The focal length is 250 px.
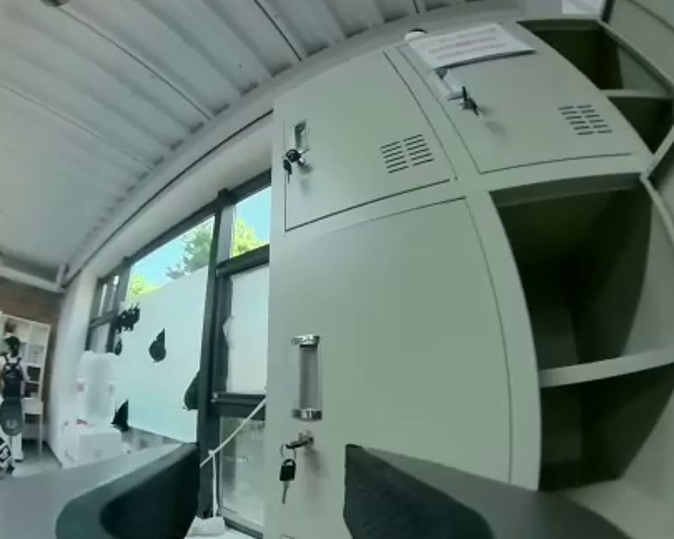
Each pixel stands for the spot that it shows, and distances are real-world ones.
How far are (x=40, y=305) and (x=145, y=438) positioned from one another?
3.178 meters

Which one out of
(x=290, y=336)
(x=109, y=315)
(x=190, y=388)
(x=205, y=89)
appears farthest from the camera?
(x=109, y=315)

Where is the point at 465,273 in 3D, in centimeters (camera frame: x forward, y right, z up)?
(28.6, 14.5, -0.1)

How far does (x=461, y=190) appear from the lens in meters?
0.328

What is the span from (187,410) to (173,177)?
1.743m

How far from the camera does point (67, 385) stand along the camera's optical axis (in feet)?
5.724

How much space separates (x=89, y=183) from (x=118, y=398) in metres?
2.092

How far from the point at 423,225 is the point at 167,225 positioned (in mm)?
2380

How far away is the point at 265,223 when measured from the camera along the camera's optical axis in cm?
158.4

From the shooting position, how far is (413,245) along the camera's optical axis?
1.057 feet

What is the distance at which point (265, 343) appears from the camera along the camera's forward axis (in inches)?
48.04

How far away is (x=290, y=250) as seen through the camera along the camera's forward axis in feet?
1.289

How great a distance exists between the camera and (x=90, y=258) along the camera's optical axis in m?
2.266

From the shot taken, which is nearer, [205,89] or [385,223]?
[385,223]

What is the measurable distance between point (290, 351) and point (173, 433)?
1.613 metres

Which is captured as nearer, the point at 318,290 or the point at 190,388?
the point at 318,290

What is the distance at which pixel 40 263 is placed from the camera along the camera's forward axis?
7.292 ft

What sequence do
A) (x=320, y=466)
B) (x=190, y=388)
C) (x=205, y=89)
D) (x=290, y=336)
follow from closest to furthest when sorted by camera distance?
1. (x=320, y=466)
2. (x=290, y=336)
3. (x=190, y=388)
4. (x=205, y=89)

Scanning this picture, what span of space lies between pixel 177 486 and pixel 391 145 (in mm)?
459

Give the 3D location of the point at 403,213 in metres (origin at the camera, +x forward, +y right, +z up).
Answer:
(0.345, 0.088, 0.074)

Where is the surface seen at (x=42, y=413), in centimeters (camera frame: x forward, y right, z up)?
(156.5, -399.4, -185.0)

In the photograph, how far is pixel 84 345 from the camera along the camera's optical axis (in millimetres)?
2115

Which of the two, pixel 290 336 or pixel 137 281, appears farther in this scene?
pixel 137 281
